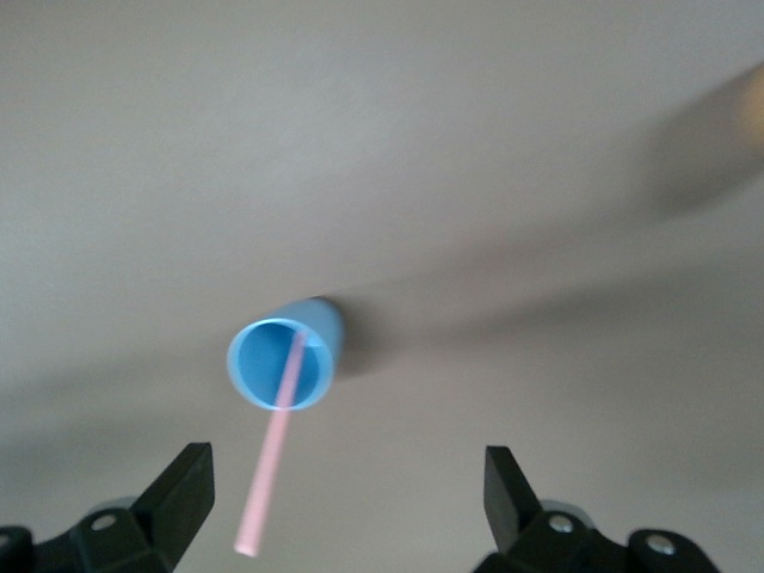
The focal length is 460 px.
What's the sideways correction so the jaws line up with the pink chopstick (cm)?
Left by 7.0 cm
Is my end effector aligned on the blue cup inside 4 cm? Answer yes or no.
No
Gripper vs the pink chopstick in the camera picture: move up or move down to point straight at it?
Down
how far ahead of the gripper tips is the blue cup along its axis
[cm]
24.7 cm
